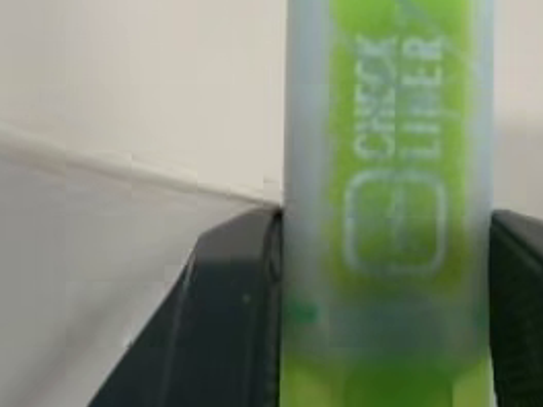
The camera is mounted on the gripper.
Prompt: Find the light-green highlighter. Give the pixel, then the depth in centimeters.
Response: (391, 99), 8.7 centimeters

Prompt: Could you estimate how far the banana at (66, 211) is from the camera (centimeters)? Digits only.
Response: not visible

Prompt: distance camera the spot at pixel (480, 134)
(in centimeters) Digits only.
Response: 8.8

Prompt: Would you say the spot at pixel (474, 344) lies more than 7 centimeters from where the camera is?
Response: yes

